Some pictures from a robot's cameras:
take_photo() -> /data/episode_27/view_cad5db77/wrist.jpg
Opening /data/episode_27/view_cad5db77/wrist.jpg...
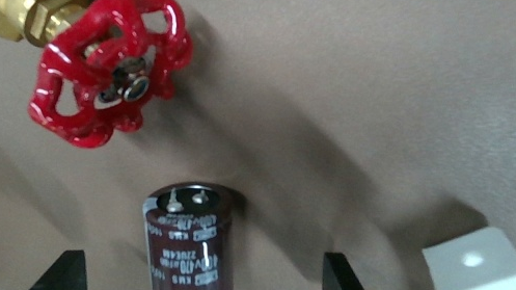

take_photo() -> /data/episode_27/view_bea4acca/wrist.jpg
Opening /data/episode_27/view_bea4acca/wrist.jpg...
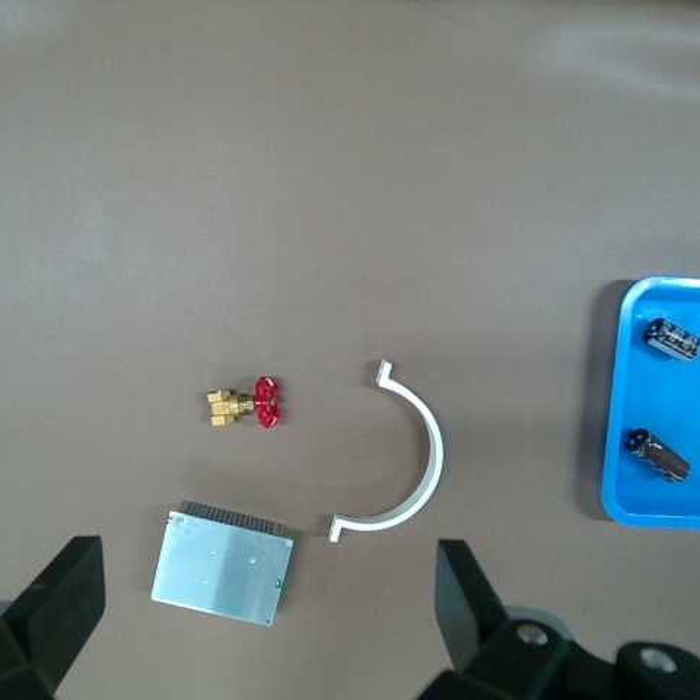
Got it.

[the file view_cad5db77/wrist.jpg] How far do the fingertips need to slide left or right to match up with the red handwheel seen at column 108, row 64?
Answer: Left: 2.0 cm
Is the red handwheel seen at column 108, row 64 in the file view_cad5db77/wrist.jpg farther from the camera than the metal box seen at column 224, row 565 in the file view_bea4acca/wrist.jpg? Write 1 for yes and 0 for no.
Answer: 0
